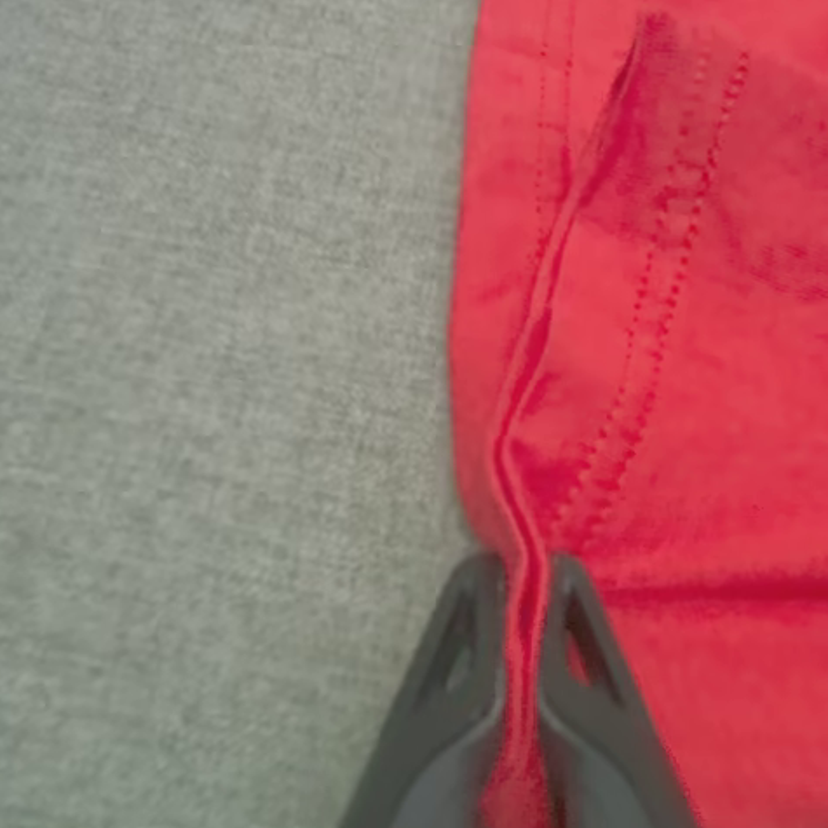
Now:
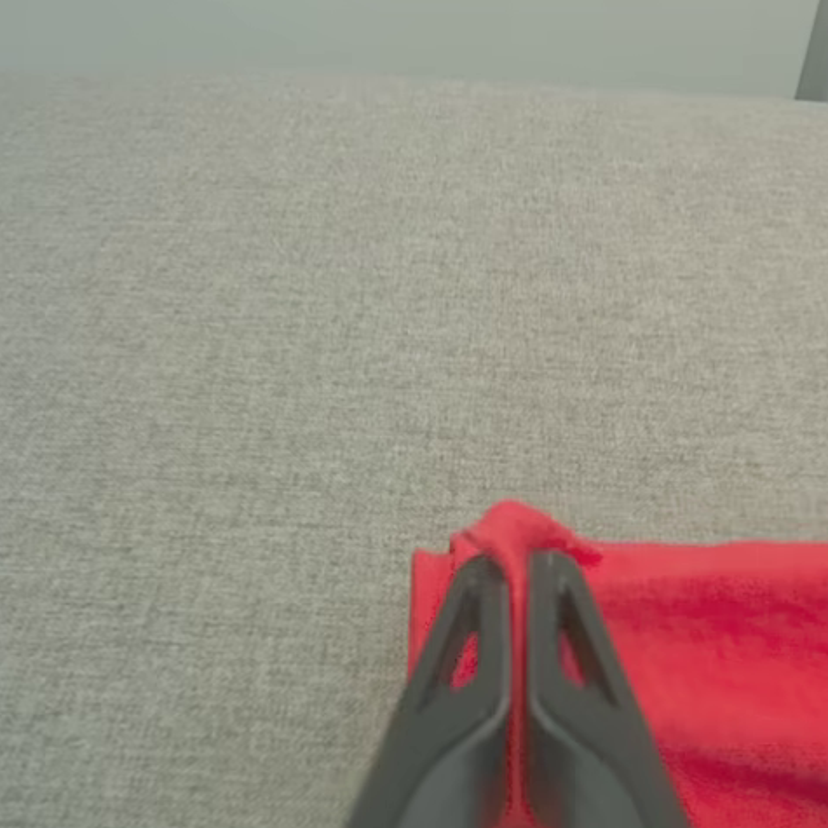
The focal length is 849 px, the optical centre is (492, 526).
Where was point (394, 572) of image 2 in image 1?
[430, 115]
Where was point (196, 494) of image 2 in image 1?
[205, 5]
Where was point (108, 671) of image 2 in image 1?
[85, 153]
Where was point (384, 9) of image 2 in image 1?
out of view
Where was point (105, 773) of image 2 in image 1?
[72, 246]
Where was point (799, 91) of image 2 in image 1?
out of view
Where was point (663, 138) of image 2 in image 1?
out of view
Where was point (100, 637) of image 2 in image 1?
[78, 119]
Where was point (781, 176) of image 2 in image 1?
out of view
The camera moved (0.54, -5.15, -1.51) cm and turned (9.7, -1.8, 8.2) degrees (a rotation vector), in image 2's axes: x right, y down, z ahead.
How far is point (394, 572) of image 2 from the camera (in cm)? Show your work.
Match in image 1: (430, 115)
Lens distortion: small
With the camera's turn undone = (430, 115) rotated by (-9.7, 1.8, -8.2) degrees = (415, 291)
Shift in y = 291 − 572 = -281 px
Pixels from centre = 291 − 526 = -235 px
Depth = (focal length × move down − pixels from centre × move ahead) ÷ shift = (849 × (-5.15) − (-235) × (-1.51)) ÷ (-281) = (-4372.35 − 354.85) ÷ (-281) = -4727.2 ÷ (-281) = 16.8 cm
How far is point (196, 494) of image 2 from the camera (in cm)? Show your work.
Match in image 1: (205, 5)
Lens distortion: small
With the camera's turn undone = (205, 5) rotated by (-9.7, 1.8, -8.2) degrees = (200, 228)
Shift in y = 228 − 494 = -266 px
Pixels from centre = 228 − 526 = -298 px
Depth = (focal length × move down − pixels from centre × move ahead) ÷ shift = (849 × (-5.15) − (-298) × (-1.51)) ÷ (-266) = (-4372.35 − 449.98) ÷ (-266) = -4822.33 ÷ (-266) = 18.1 cm
